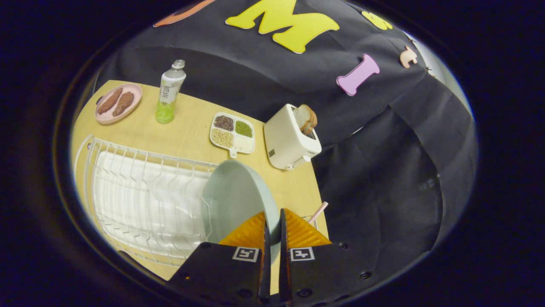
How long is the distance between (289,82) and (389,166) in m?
0.798

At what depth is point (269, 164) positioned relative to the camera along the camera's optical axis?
50.6cm

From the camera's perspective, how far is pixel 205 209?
25.3 centimetres

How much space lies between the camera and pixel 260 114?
64.2cm

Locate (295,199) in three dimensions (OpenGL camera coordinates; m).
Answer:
(0.071, -0.183, -0.492)

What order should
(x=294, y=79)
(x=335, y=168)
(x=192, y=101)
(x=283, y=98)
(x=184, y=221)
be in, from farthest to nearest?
(x=335, y=168) > (x=283, y=98) > (x=294, y=79) > (x=192, y=101) > (x=184, y=221)

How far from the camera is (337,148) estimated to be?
96.9 cm

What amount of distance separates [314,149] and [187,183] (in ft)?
1.257

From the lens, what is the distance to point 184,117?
37.1cm

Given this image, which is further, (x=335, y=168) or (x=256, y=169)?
(x=335, y=168)

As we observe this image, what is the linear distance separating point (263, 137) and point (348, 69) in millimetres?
566

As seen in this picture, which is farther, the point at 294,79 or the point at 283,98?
the point at 283,98

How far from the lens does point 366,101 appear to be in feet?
2.061

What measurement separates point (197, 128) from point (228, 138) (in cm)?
11.3

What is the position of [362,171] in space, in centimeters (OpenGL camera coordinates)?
(58.1, -11.1, -79.0)

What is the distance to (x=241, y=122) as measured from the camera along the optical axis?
51.0 cm

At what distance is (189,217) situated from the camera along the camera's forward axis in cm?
23.3

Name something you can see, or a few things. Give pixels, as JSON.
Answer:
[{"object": "plate", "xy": [233, 196]}, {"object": "dish rack", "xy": [140, 200]}, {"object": "spoon", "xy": [318, 212]}]
